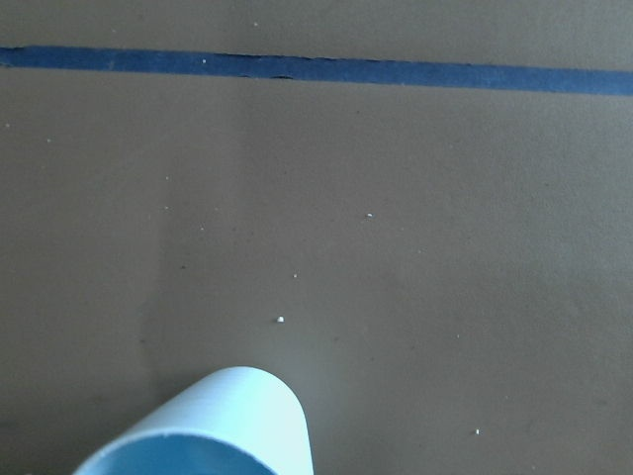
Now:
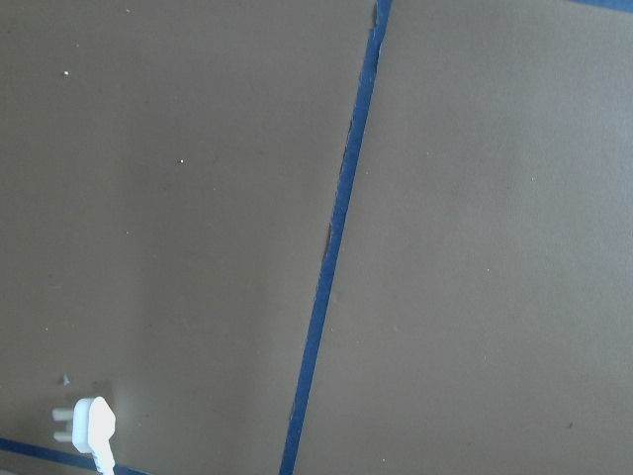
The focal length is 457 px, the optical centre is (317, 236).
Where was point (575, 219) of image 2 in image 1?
out of view
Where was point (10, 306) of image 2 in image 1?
out of view
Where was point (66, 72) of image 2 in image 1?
[281, 319]
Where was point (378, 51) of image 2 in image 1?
out of view
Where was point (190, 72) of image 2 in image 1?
[477, 296]
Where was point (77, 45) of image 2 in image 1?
[295, 276]
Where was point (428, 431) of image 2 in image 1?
out of view
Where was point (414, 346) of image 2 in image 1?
out of view
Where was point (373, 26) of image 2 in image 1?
out of view
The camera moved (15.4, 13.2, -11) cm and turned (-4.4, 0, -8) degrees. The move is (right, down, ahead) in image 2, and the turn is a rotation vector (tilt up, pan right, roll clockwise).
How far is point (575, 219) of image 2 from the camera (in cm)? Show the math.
Same point in image 1: out of view, so can't triangulate
Depth ≈ 31.0 cm
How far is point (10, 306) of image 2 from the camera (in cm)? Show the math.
Same point in image 1: out of view, so can't triangulate
Depth ≈ 33.9 cm
